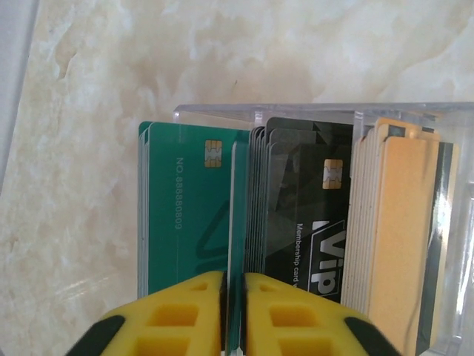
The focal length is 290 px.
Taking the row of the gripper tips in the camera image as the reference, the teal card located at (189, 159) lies above it.
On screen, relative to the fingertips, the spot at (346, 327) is lower.
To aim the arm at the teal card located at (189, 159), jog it 1.6 centimetres to the left and 3.2 centimetres up.
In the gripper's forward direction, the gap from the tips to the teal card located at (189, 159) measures 2.9 centimetres.
